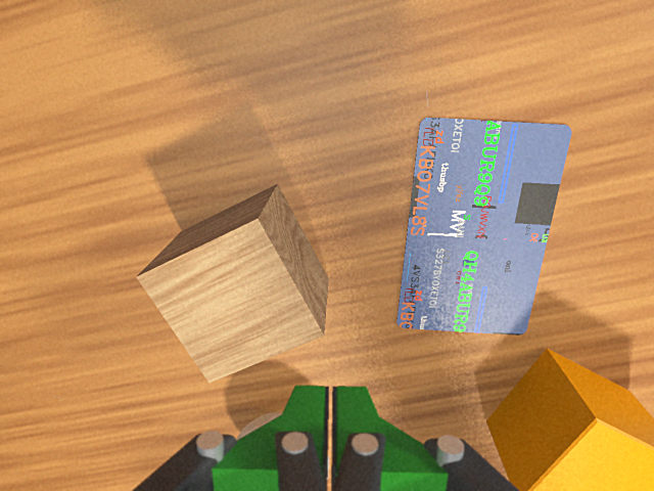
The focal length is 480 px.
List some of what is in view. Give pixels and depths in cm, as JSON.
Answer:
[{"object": "cube", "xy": [240, 285], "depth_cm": 14.8}, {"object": "card", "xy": [479, 223], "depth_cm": 18.3}]

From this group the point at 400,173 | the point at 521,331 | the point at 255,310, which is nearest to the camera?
the point at 255,310

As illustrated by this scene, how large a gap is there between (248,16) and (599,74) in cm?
12.1

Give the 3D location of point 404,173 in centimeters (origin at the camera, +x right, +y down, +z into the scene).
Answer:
(2.9, -2.7, 17.8)

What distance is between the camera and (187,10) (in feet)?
0.528

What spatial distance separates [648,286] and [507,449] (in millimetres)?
86

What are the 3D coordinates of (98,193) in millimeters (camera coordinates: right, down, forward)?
(-89, -20, 185)

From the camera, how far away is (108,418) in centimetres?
22.4

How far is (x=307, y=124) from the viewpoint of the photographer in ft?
0.567

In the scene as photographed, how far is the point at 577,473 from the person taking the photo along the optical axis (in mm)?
169

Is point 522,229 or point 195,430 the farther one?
point 195,430

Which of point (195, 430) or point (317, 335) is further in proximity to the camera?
point (195, 430)

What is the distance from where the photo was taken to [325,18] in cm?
16.0

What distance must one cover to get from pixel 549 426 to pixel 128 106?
0.195m

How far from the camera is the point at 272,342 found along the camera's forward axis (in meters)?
0.155

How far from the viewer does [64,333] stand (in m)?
0.208

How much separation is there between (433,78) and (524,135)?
0.127ft

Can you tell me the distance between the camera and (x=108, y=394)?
219 millimetres
